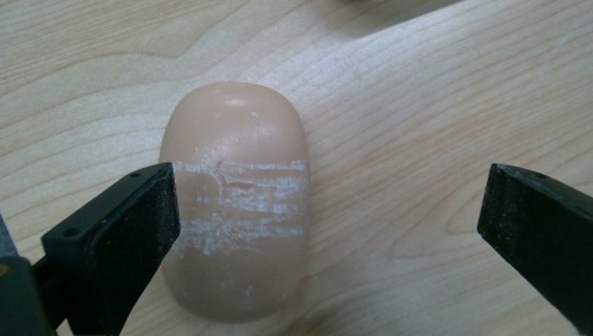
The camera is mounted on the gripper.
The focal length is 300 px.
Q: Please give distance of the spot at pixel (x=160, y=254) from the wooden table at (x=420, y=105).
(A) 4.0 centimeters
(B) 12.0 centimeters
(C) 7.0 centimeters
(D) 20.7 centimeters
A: (B) 12.0 centimeters
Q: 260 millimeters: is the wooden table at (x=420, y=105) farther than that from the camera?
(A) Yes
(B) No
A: (B) No
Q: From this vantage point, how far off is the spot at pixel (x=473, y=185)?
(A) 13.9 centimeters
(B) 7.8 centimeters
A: (A) 13.9 centimeters
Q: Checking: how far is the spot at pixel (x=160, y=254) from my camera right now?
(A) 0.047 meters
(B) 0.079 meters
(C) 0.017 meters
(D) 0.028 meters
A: (B) 0.079 meters
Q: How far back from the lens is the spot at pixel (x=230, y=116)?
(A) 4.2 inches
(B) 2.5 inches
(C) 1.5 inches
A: (A) 4.2 inches
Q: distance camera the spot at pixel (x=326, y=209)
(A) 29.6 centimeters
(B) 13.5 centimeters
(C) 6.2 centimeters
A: (B) 13.5 centimeters
